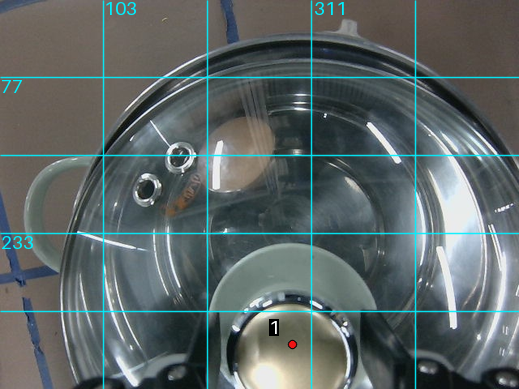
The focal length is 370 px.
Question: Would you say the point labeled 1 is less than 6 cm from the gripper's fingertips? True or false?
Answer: true

